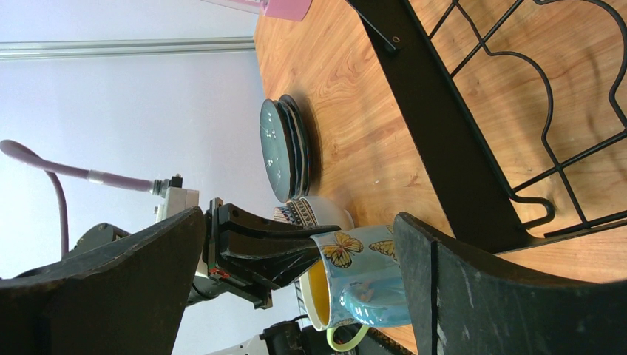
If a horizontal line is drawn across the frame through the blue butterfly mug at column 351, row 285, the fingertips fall above it.
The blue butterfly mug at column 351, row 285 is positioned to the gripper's right.
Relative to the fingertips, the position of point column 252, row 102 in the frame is higher.
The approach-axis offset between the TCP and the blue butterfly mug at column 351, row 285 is 0.011 m.
